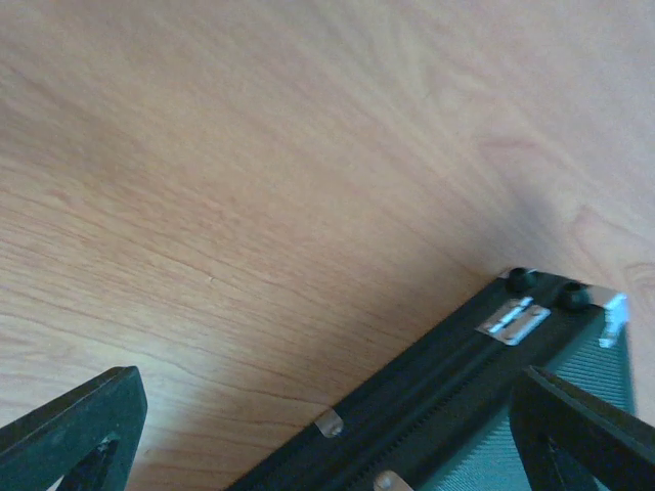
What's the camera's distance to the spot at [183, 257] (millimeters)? 153
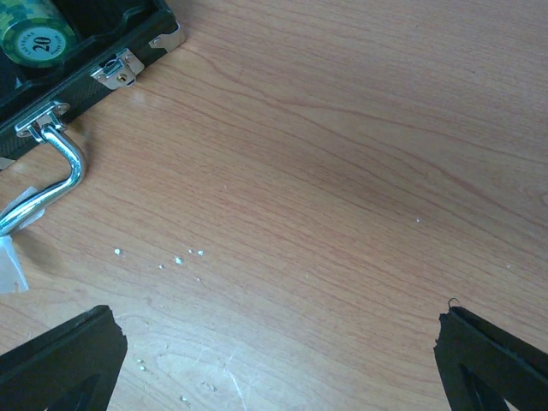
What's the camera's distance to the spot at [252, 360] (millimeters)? 208
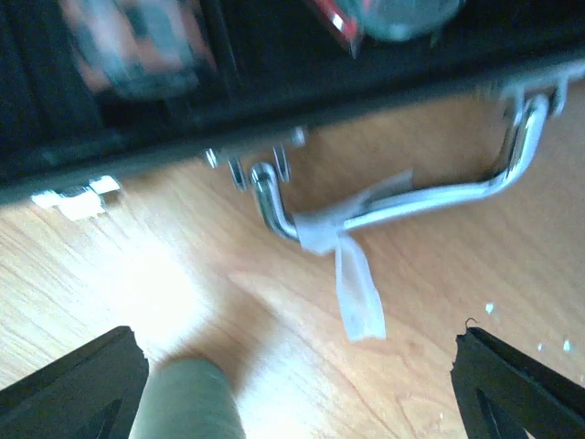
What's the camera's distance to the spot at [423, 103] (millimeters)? 141
